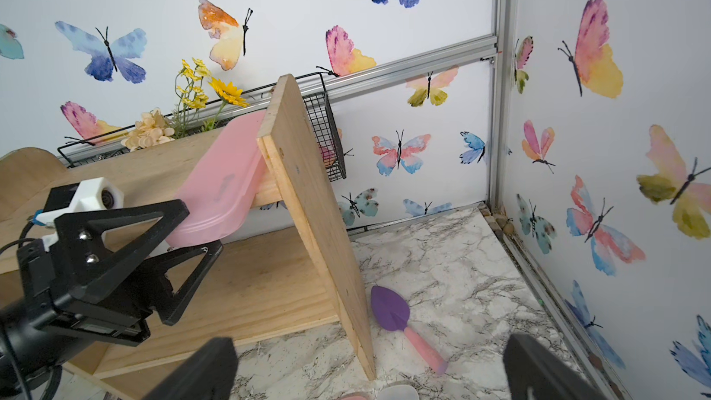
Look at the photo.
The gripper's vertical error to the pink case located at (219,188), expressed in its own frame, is 26 mm down.
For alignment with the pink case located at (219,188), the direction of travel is left.
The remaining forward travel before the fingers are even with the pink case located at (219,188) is 166 mm.
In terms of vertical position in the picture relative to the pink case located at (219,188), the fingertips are further down.
